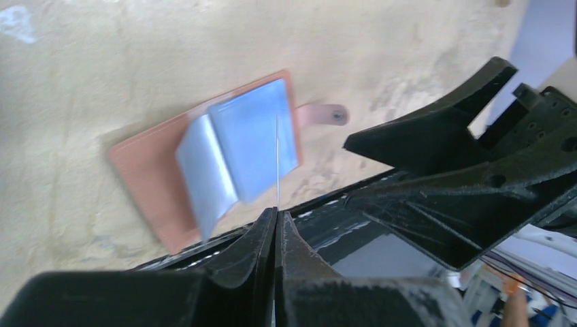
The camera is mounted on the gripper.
Given pixel <448, 16> and the card at <277, 160>, return the one farther from the camera.
pixel <448, 16>
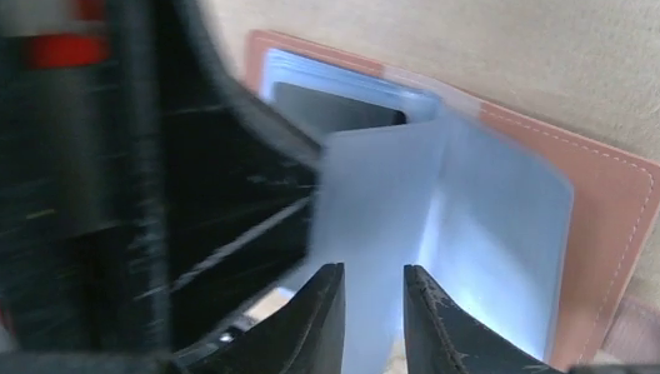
Given pixel <190, 355> and pixel <419, 26>, return the one farther from the camera.
pixel <419, 26>
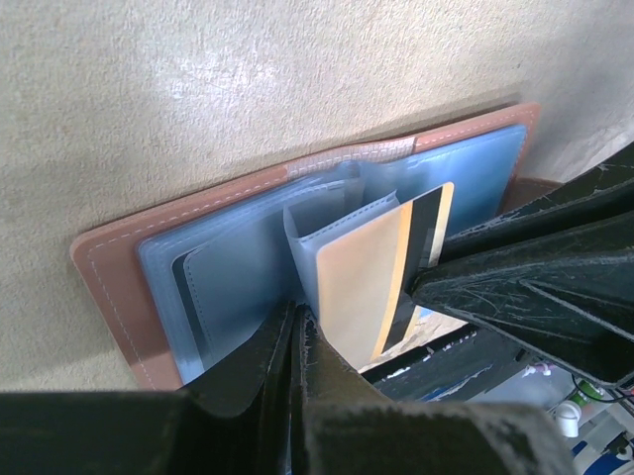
Given pixel <133, 311> and pixel <49, 204>, return the one farther from the camera.
pixel <133, 311>
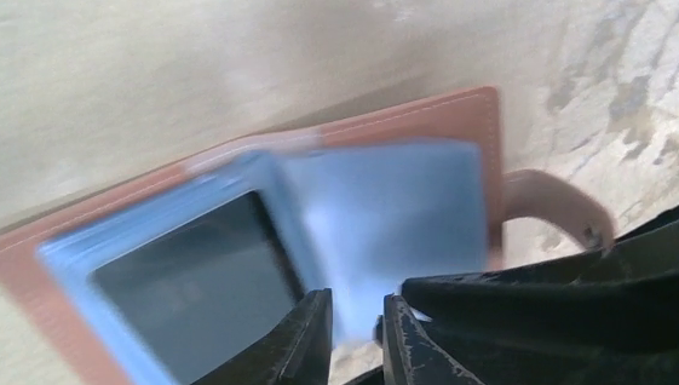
Given pixel <201, 362> and pixel <1, 44>, return the one farther from the camera.
pixel <201, 362>
